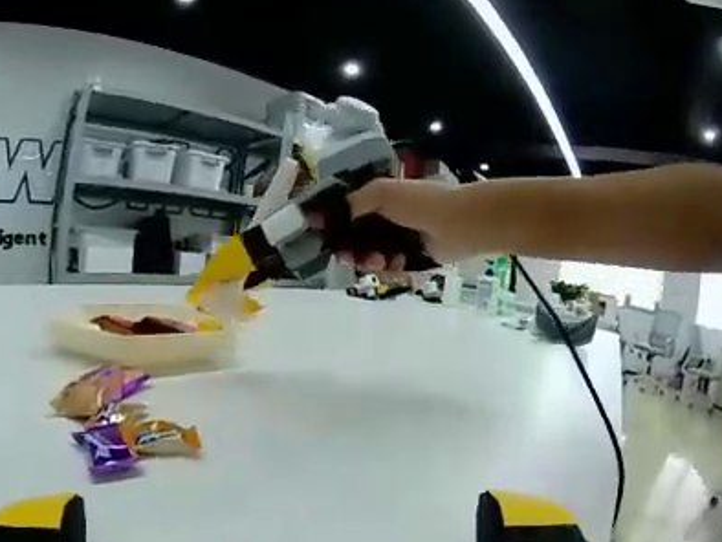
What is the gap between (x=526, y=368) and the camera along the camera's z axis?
53.9cm

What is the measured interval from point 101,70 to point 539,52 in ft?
12.04

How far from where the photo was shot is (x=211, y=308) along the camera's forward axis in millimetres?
308

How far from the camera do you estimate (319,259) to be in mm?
319

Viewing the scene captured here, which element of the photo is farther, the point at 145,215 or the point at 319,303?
the point at 145,215

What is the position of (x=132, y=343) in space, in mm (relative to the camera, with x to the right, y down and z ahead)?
(-184, 55, 271)

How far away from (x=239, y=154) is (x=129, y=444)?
10.683ft

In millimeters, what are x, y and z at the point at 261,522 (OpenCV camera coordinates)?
(-38, 106, 134)

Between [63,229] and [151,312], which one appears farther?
[63,229]

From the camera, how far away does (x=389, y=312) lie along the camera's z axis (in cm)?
109.0

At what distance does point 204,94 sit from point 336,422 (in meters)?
3.36

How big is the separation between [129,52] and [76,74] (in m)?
0.49

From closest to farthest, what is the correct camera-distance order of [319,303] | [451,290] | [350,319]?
1. [350,319]
2. [319,303]
3. [451,290]

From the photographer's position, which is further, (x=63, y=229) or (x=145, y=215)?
(x=145, y=215)

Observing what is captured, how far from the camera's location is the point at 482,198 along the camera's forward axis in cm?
28.0

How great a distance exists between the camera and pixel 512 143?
16.372ft

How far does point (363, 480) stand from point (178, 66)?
137.01 inches

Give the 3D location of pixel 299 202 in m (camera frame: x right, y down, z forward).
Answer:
(-0.045, -0.053, 0.290)

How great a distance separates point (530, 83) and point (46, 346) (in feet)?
12.12

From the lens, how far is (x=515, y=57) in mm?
2622

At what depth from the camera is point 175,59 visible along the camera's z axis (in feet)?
8.81

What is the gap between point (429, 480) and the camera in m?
0.19

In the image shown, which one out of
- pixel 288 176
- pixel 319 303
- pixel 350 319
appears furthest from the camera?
pixel 319 303
